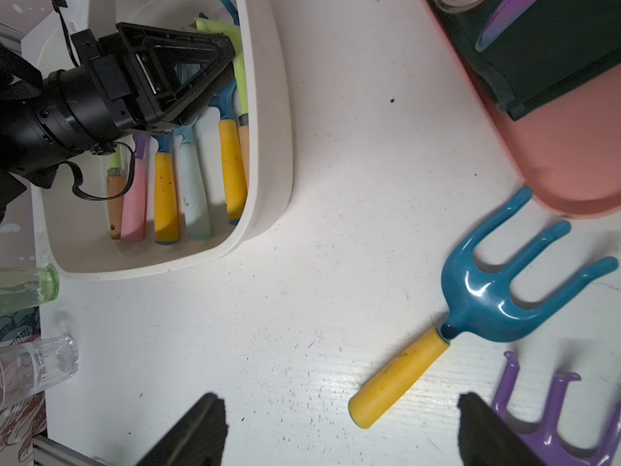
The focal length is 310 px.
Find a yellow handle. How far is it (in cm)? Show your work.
Pixel: (395, 379)
Opposite edges: (353, 419), (440, 335)
Span in the image = √((440 − 353)² + (419 − 335)²) = 121 px
Physical span ≈ 9.7 cm
Depth = focal length × physical span / span in the image = 310 × 9.7 / 121 = 24.9 cm
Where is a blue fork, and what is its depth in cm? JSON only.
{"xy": [484, 311], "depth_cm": 22.2}
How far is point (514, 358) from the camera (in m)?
0.218
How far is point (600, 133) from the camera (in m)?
0.195
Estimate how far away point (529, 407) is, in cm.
21.8
